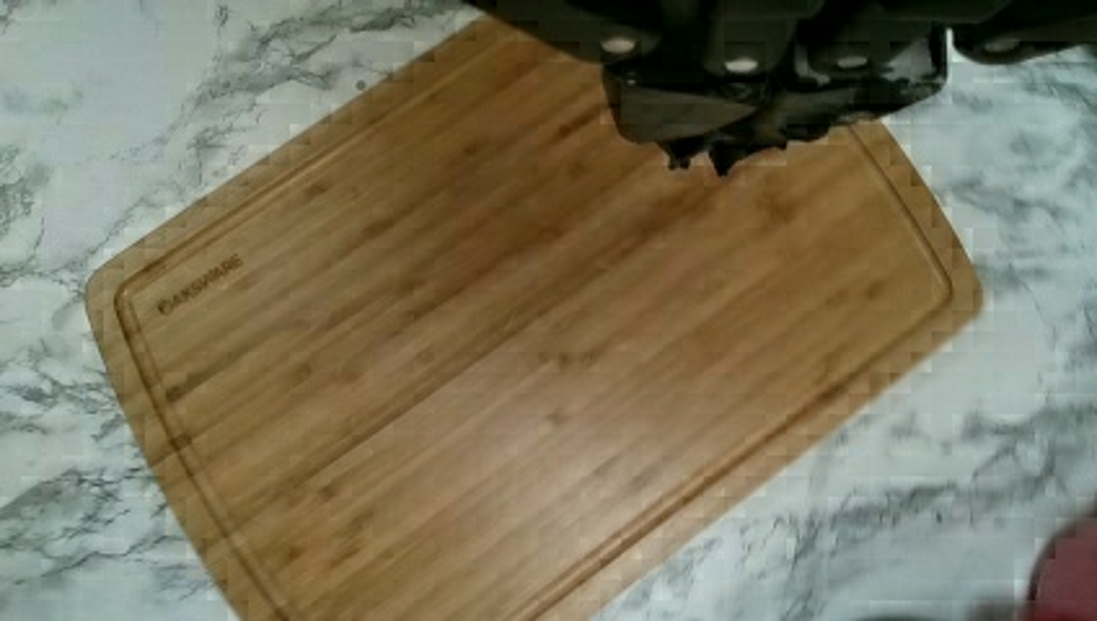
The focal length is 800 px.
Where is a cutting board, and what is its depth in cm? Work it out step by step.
Position in the image: (482, 342)
Endpoints: (376, 88), (676, 544)
Size in the image = √((676 − 376)² + (544 − 88)²) = 546 px
True size ≈ 29.5 cm
Distance from the camera = focal length × true size / size in the image = 800 × 29.5 / 546 = 43.2 cm
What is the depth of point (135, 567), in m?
0.41
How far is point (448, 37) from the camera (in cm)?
45.4
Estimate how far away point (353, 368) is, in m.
0.42
